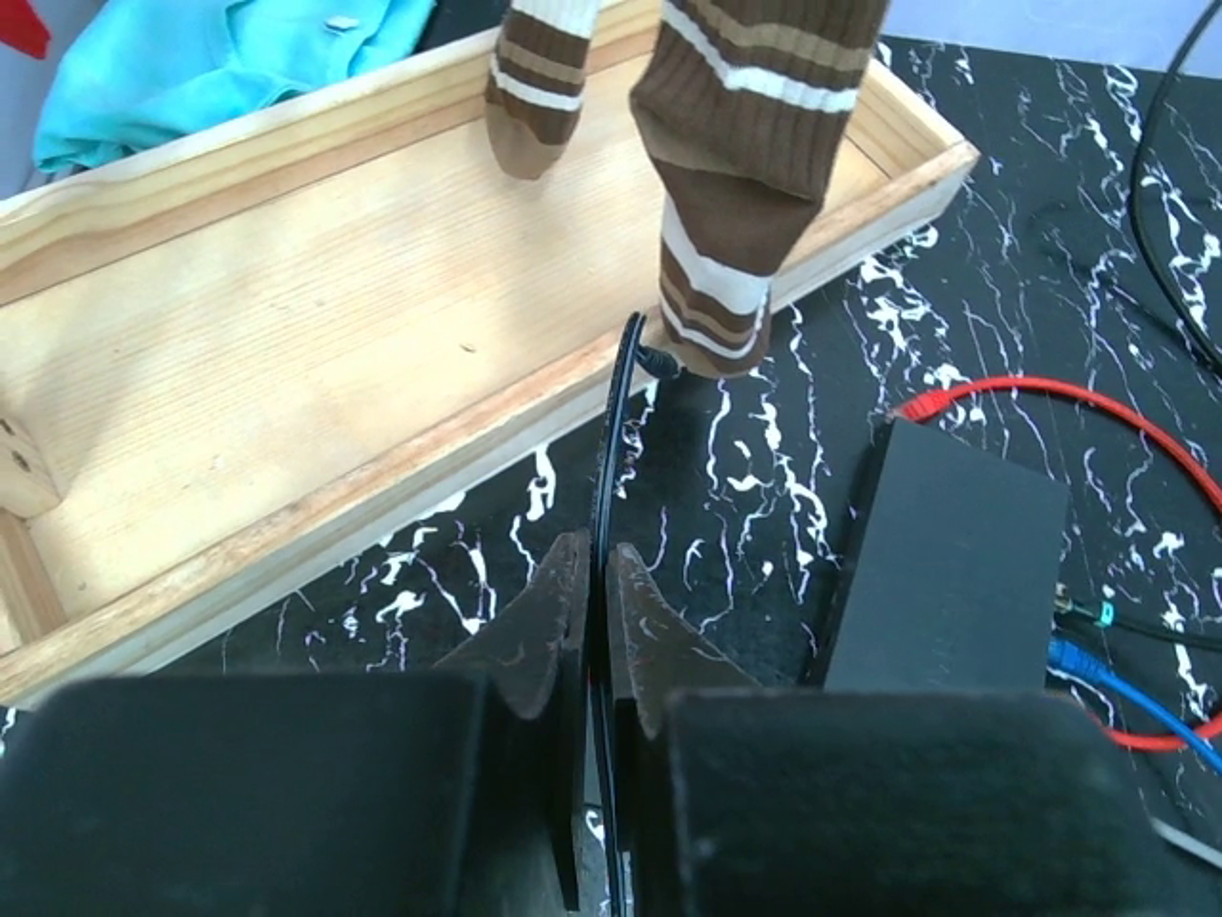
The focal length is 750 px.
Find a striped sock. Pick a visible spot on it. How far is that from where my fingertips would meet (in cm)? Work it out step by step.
Where the fingertips would meet: at (604, 562), depth ≈ 14.9 cm
Striped sock: at (537, 77), depth ≈ 38.1 cm
Ahead = object depth - fingertip depth = 38.1 - 14.9 = 23.2 cm
Right of the fingertips ≈ -3.7 cm
Down from the fingertips ≈ -21.9 cm
Total distance = √(ahead² + right² + down²) = √(23.2² + (-3.7)² + (-21.9)²) = 32.1 cm
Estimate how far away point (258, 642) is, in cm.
33.8
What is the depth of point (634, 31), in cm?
50.7
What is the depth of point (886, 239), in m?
0.47
